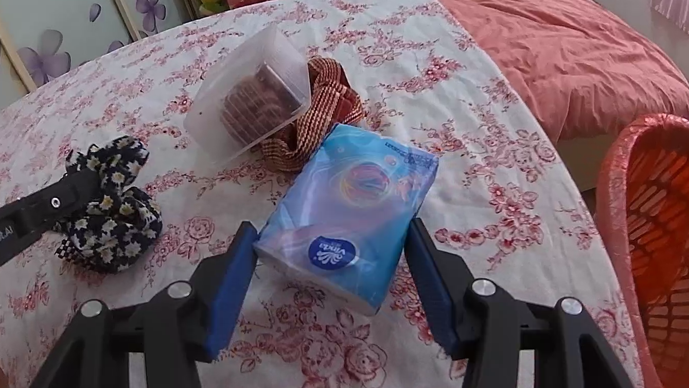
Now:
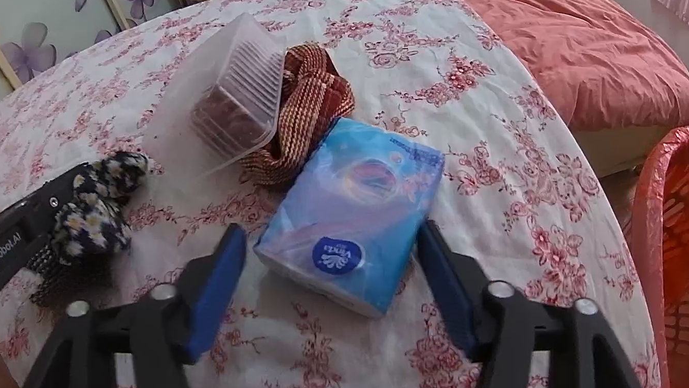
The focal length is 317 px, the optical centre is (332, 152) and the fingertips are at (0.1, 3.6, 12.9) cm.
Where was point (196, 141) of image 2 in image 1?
[222, 127]
